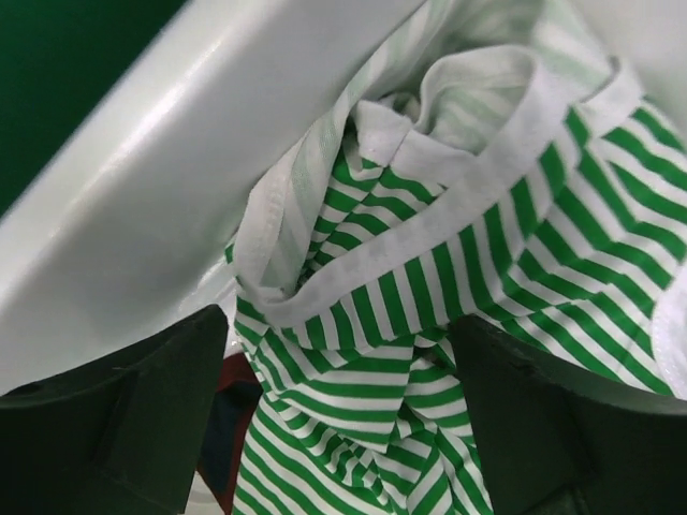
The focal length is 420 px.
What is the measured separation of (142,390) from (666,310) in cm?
16.7

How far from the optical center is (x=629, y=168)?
0.122 m

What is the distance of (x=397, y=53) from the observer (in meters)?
0.107

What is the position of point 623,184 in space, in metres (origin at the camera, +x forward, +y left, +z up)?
(0.119, -0.080, 0.022)

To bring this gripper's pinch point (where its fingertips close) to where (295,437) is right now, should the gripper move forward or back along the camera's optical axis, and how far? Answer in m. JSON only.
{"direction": "forward", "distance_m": 0.029}

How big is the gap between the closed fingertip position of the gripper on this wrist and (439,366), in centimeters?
4.1

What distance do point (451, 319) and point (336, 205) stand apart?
50 millimetres

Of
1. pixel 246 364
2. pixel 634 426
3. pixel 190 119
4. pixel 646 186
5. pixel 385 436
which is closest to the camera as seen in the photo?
pixel 634 426

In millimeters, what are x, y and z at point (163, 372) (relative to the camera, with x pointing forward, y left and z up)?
(95, 41, -25)

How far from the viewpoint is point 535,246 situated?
0.119m

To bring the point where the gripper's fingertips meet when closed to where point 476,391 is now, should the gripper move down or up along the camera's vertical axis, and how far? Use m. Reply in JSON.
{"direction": "down", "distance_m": 0.020}

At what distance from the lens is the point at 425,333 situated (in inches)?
5.79

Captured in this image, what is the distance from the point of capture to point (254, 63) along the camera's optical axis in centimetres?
8.1

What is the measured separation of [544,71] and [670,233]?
6.9cm

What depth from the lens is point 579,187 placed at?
11.1cm

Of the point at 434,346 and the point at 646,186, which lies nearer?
the point at 646,186

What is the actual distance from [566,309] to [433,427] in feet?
0.211

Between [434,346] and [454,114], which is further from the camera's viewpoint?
[434,346]

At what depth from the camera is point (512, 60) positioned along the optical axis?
0.109 metres

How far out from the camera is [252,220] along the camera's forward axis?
0.118 m

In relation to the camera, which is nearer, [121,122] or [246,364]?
[121,122]

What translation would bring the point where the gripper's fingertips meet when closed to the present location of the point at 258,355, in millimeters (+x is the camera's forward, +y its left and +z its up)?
(5, 30, -15)

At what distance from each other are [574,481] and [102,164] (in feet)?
0.338

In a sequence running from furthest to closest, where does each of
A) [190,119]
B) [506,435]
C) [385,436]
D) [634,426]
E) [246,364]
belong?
[246,364], [385,436], [506,435], [190,119], [634,426]

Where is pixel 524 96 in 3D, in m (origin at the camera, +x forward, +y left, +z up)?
(0.105, -0.045, 0.042)

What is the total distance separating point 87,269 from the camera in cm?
9.8

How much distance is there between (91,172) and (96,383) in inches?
1.53
